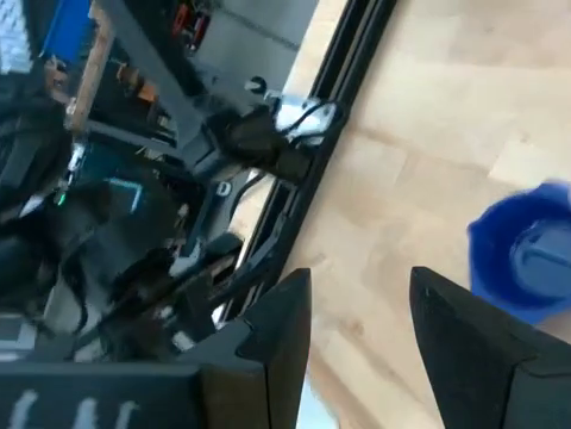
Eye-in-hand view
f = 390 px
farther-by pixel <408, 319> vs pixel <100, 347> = 0.055 m
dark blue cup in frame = yes
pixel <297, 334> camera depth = 0.080 m
